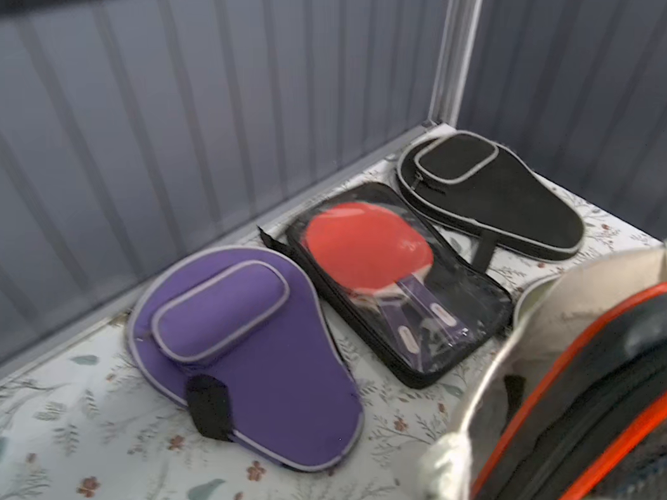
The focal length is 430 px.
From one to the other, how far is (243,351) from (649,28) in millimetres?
623

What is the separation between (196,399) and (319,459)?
0.425ft

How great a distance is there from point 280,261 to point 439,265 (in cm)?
19.3

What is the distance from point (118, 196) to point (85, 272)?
9.1 cm

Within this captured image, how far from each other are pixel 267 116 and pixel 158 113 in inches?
5.35

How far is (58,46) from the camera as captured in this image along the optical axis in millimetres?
375

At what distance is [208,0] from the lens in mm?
436

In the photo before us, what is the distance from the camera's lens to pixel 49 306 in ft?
1.588

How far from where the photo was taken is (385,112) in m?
0.709

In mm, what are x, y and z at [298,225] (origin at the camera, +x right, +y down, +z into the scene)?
(-41, -26, 553)

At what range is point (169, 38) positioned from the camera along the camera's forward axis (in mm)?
429

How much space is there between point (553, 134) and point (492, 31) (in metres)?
0.184

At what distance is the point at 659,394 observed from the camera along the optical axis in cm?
9.1

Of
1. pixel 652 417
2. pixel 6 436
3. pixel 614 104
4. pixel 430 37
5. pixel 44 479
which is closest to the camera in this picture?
pixel 652 417

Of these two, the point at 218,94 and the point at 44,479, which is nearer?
the point at 44,479

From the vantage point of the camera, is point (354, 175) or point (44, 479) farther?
point (354, 175)

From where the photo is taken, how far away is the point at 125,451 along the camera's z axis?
0.400m

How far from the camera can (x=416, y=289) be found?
486 mm

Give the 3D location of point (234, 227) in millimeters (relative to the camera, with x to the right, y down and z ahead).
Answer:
(-133, -26, 608)

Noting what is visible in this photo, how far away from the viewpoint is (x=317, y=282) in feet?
1.650

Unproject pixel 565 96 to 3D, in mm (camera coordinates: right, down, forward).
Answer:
(361, -221, 648)

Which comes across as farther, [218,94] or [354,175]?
[354,175]

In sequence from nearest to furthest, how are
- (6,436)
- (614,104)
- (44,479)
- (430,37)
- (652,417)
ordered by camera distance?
(652,417) < (44,479) < (6,436) < (614,104) < (430,37)
